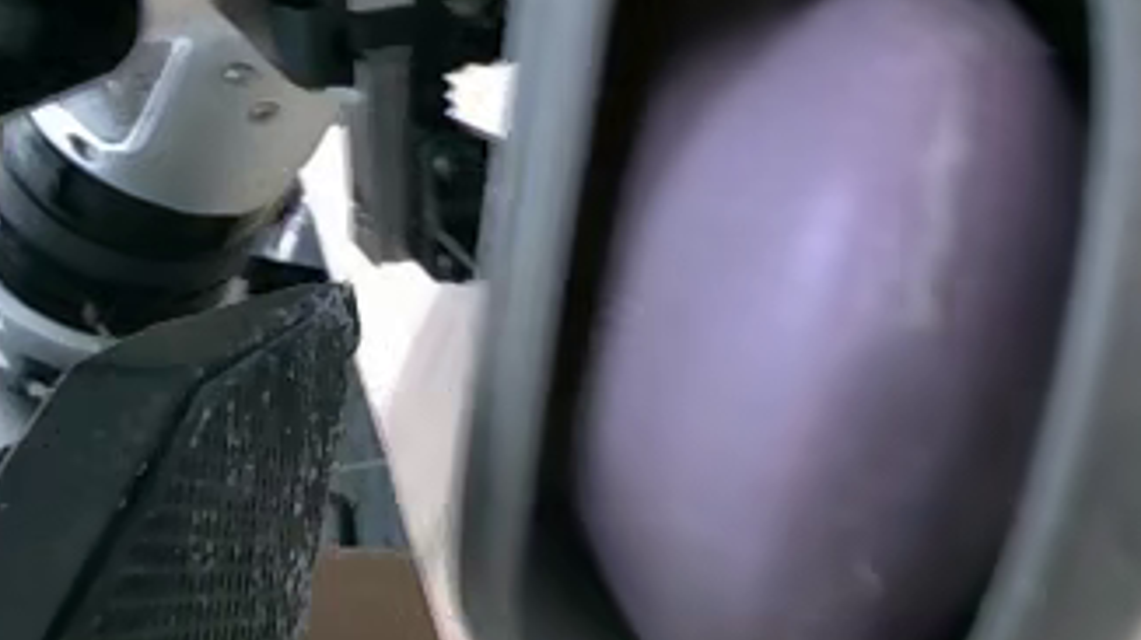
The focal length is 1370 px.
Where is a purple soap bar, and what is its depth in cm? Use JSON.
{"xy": [852, 190], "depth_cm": 6.2}
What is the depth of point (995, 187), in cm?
6.1
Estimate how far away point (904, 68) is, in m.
0.06
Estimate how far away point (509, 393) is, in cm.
7.2
